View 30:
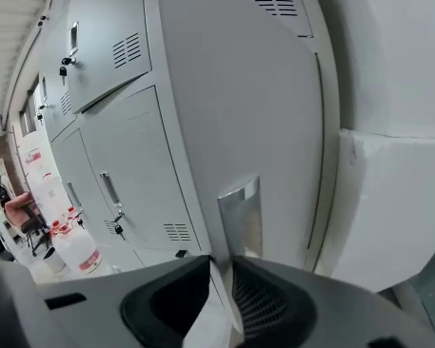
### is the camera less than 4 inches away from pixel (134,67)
No

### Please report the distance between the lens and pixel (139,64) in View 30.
9.2 inches

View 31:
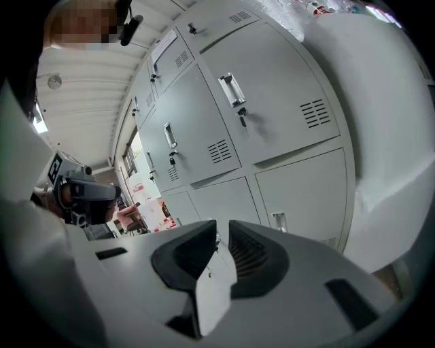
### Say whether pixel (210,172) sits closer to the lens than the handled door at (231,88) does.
No

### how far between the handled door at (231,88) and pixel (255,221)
17.3 inches

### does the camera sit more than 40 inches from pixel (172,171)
No

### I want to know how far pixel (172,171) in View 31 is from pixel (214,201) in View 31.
10.3 inches

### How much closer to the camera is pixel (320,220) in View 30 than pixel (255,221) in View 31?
3.2 inches

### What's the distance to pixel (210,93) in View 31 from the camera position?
11.3 inches

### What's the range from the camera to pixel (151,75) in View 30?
9.5 inches

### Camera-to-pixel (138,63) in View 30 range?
9.2 inches

